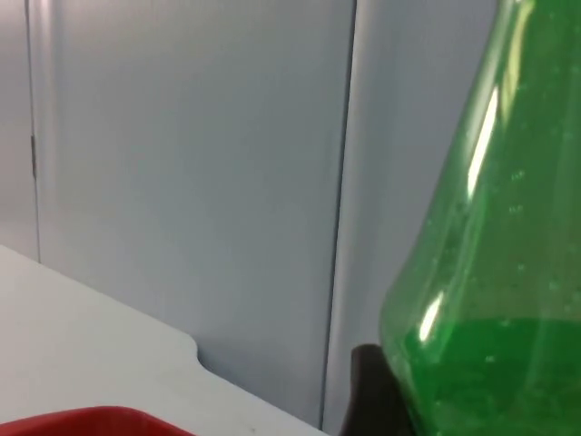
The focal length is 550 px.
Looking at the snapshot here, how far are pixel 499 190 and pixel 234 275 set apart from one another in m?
0.214

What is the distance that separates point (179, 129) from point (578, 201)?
0.286 metres

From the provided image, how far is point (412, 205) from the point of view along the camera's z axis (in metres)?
0.303

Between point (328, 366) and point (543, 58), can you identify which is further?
point (328, 366)

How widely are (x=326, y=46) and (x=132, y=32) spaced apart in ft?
0.638

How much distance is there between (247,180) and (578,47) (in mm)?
219

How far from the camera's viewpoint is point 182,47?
0.408 meters

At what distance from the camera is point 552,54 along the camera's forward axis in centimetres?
23.8

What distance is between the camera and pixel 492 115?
0.259 meters

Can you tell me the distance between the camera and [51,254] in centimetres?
60.6

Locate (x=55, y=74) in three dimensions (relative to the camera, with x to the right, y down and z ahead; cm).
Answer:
(-22.1, -15.2, 53.0)

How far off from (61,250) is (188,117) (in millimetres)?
261

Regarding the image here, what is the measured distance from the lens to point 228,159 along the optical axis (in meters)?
0.396

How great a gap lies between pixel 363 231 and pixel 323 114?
7.4cm

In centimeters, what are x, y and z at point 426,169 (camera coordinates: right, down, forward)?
(7.2, -3.4, 29.4)

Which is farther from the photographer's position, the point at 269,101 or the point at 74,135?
the point at 74,135

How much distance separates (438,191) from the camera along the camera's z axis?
292 millimetres

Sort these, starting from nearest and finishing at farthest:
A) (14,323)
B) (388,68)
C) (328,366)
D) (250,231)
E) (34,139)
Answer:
(388,68)
(328,366)
(250,231)
(14,323)
(34,139)

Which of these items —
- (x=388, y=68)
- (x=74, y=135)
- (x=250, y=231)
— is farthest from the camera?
(x=74, y=135)

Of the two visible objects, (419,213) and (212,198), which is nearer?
(419,213)

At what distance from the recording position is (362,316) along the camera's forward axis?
1.107 feet

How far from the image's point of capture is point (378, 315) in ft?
1.083

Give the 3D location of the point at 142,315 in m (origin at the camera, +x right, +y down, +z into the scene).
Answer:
(-0.136, 0.075, 0.512)
